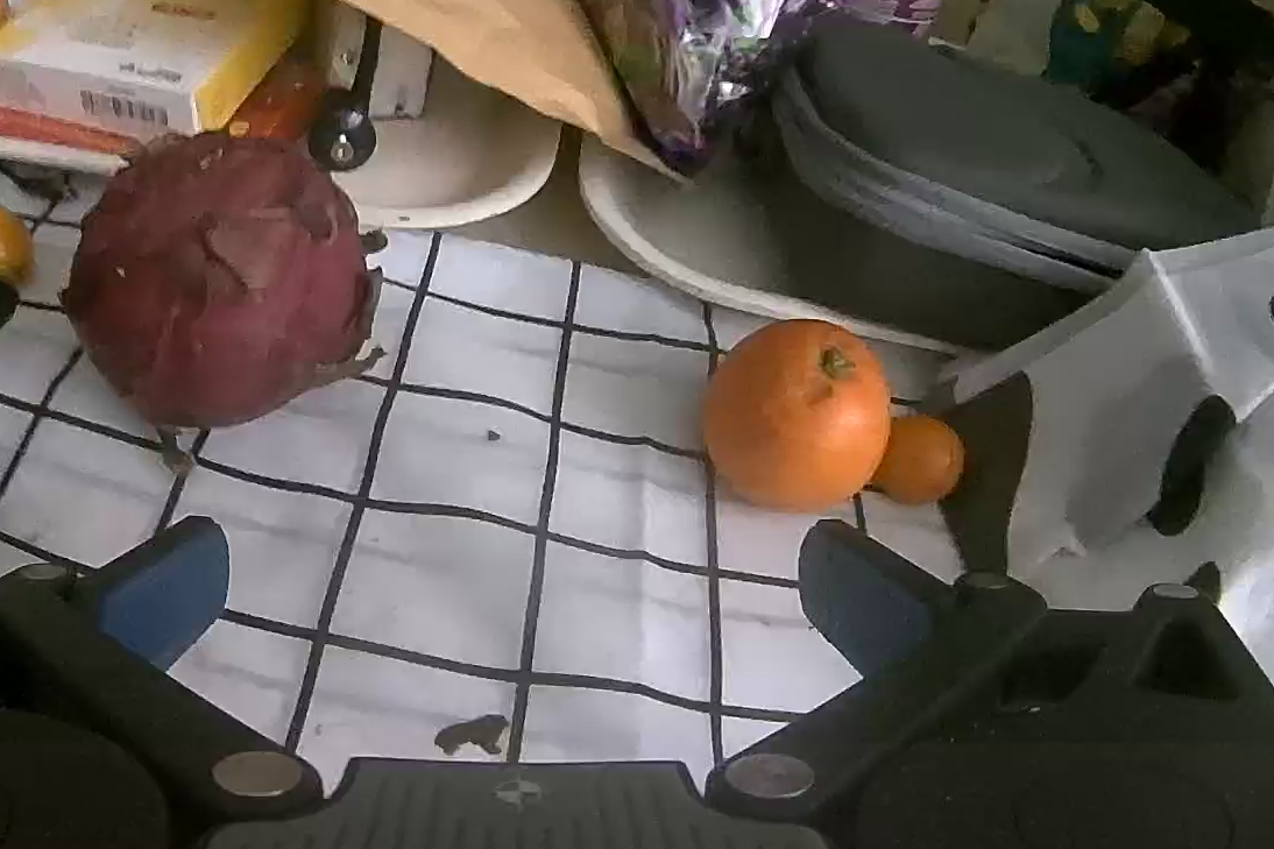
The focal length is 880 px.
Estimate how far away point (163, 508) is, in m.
0.204
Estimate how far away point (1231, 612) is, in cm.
14.8
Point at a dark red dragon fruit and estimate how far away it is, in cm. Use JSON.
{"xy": [227, 276], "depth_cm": 18.5}
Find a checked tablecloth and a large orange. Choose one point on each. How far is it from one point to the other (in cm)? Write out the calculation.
Checked tablecloth: pixel (481, 554), depth ≈ 20.9 cm
Large orange: pixel (793, 410), depth ≈ 20.9 cm
Gap in the image plane ≈ 8.5 cm
Depth gap = 20.9 - 20.9 = 0.0 cm
Total distance = √(gap in the image plane² + depth gap²) = √(8.5² + 0.0²) = 8.5 cm
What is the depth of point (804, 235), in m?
0.271
